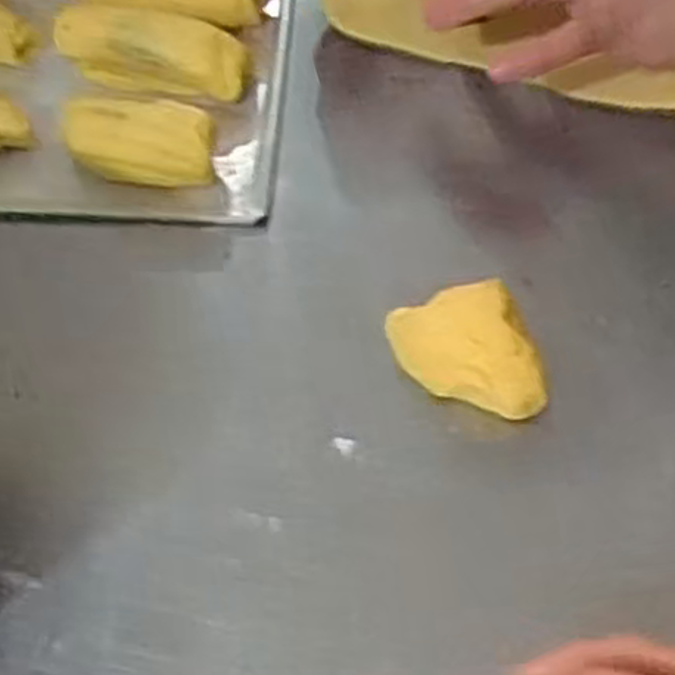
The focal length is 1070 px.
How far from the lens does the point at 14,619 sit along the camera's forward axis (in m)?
0.397

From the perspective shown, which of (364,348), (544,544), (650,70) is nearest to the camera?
(544,544)

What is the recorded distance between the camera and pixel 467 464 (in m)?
0.433

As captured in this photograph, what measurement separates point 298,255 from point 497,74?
119 mm

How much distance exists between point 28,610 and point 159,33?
283 millimetres

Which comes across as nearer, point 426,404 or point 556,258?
point 426,404

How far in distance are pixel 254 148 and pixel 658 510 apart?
24.8 cm

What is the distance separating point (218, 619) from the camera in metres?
0.397

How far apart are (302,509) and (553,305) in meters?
0.147

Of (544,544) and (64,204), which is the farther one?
(64,204)

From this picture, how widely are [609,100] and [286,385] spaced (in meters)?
0.228

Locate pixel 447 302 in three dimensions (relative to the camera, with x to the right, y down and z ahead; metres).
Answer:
(0.046, -0.014, 0.444)

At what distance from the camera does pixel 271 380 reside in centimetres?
45.5

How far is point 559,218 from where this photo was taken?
19.95 inches

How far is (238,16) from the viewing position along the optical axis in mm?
551

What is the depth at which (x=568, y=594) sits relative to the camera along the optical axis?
399 mm

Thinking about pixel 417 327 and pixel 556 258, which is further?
pixel 556 258

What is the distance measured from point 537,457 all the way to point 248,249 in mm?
163

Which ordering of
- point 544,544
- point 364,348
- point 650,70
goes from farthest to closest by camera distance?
point 650,70
point 364,348
point 544,544

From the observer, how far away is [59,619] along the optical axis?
1.302 feet

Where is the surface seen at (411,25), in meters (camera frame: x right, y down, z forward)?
(0.040, -0.165, 0.576)

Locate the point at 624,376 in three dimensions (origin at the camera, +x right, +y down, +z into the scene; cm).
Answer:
(12.4, 1.7, 45.9)

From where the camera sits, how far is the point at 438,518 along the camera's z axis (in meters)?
0.421
